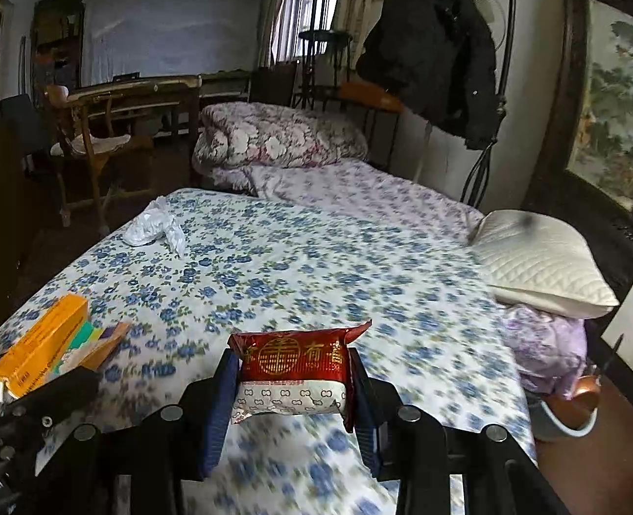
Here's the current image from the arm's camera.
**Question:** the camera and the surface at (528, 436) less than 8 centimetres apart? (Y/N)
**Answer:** N

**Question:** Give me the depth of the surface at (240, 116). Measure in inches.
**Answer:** 50.0

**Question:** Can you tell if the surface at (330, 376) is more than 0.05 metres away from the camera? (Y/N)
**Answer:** Y

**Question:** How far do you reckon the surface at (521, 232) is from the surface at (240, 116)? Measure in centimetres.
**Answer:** 122.5

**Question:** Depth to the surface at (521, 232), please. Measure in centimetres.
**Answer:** 69.7

